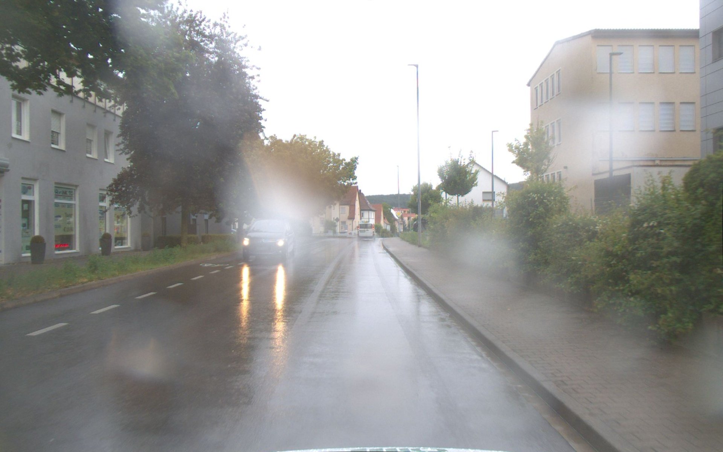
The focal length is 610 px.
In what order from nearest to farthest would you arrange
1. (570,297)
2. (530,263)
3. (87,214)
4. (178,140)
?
(570,297) → (530,263) → (178,140) → (87,214)

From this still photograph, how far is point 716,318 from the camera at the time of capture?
634 centimetres

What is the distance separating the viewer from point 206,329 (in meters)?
8.52

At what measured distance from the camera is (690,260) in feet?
21.9

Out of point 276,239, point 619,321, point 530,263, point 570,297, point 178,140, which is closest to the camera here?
point 619,321

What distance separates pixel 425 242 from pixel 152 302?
23.4 meters

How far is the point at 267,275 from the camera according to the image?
994 inches

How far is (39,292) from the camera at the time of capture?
1145cm

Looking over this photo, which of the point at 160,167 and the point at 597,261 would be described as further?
the point at 160,167

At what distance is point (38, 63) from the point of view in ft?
35.6

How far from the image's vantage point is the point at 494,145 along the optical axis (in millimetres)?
38379

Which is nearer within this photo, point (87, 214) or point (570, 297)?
point (570, 297)

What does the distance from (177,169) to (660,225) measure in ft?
67.0

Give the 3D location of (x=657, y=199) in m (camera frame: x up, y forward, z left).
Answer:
(0.27, 7.55, -3.60)

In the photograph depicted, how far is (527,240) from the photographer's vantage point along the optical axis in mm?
12975

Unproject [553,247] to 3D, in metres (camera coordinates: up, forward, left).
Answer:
(-0.48, 12.06, -3.69)

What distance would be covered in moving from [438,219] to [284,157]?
569 inches

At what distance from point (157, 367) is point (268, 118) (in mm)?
18329

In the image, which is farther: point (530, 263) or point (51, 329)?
point (530, 263)

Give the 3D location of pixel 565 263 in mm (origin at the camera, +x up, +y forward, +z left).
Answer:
(-701, 10808, -3511)

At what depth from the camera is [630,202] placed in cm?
775

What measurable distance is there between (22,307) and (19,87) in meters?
3.87

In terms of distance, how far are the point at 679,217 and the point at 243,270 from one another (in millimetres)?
30531
